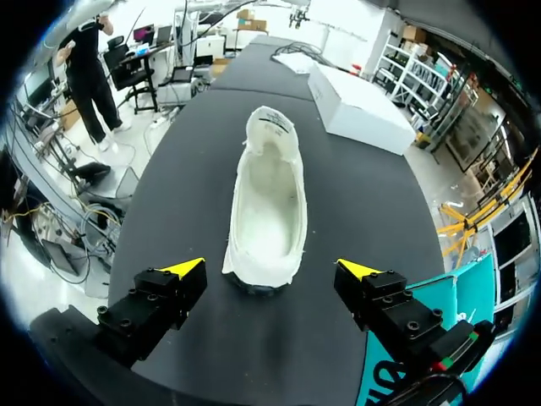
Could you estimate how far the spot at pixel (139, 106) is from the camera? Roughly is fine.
157 centimetres

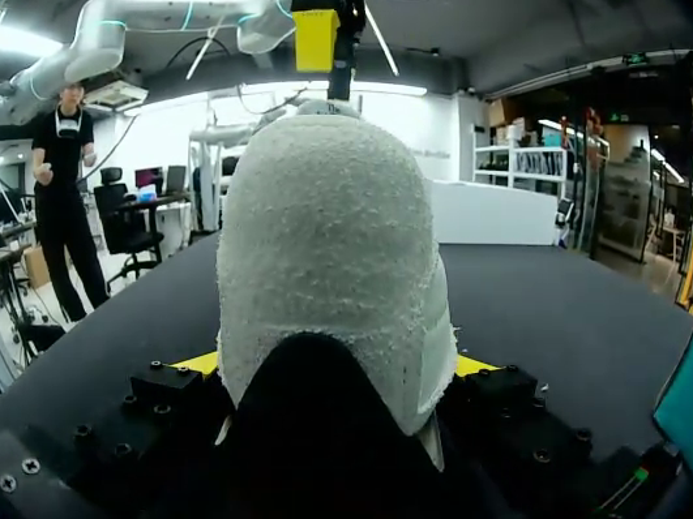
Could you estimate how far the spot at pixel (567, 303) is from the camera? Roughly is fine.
22 centimetres

